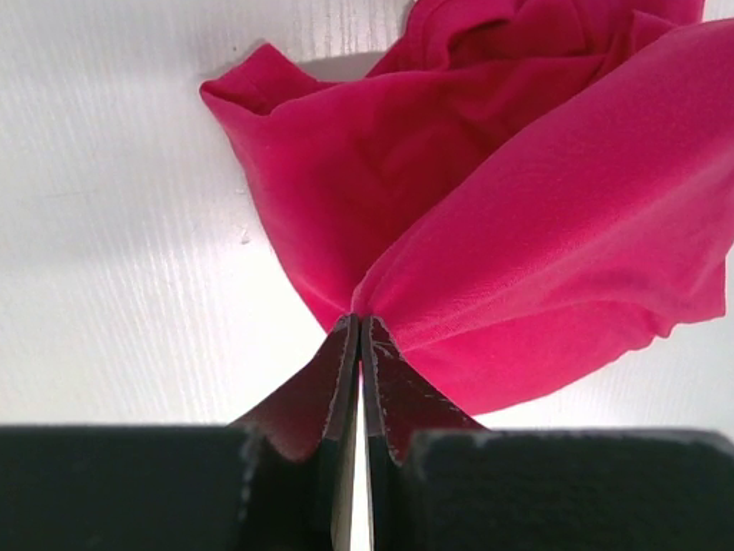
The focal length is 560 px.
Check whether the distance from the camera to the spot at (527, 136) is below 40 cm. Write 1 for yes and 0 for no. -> 1
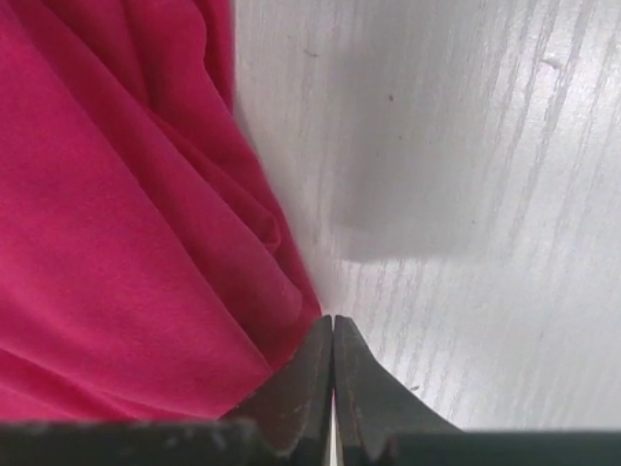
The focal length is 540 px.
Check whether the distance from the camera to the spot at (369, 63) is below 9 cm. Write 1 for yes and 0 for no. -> 0
